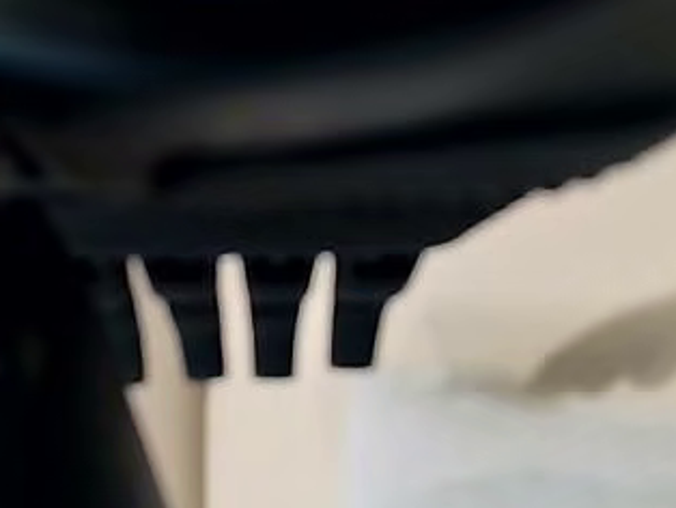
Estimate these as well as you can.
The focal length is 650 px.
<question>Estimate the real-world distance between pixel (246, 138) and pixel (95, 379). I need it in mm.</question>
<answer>27 millimetres</answer>
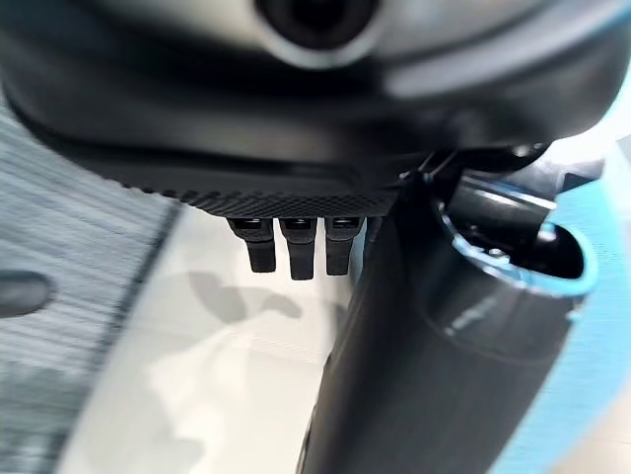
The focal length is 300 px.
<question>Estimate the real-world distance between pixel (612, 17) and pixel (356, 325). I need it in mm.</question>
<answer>66 millimetres</answer>
